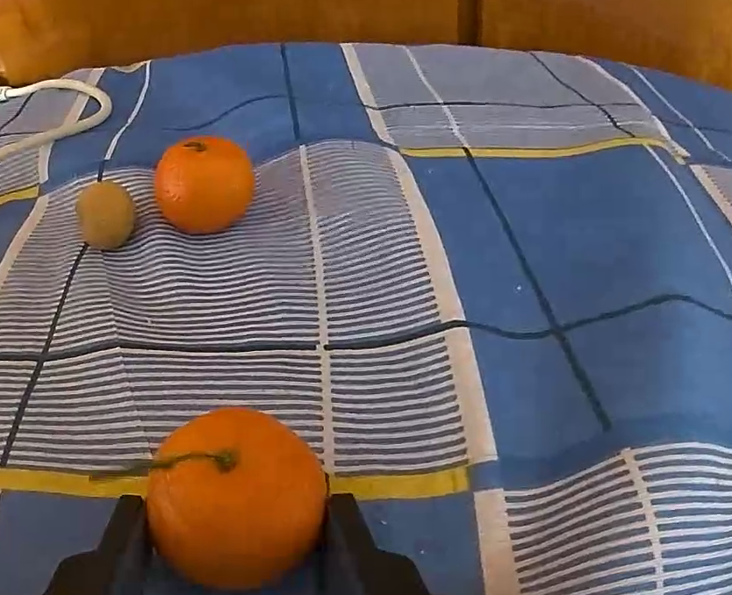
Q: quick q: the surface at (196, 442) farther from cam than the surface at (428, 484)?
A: No.
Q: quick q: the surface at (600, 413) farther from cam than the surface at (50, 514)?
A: Yes.
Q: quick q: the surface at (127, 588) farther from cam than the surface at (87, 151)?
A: No.
